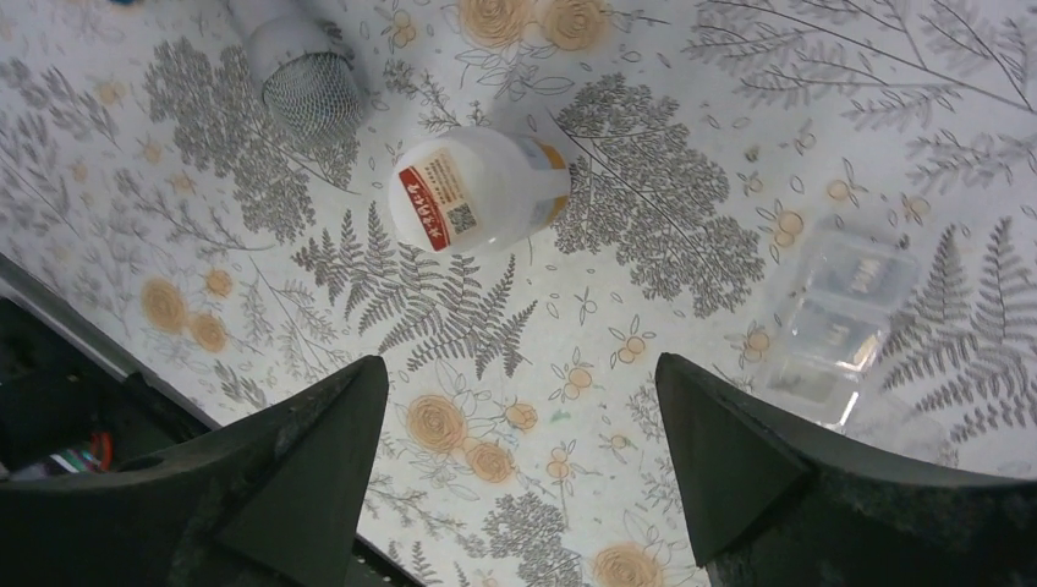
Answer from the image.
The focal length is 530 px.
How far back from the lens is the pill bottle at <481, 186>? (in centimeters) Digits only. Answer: 18.0
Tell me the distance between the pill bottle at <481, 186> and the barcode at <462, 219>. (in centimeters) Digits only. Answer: 1.3
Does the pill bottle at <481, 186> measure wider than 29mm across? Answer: yes
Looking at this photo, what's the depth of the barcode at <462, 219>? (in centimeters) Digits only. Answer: 18.1
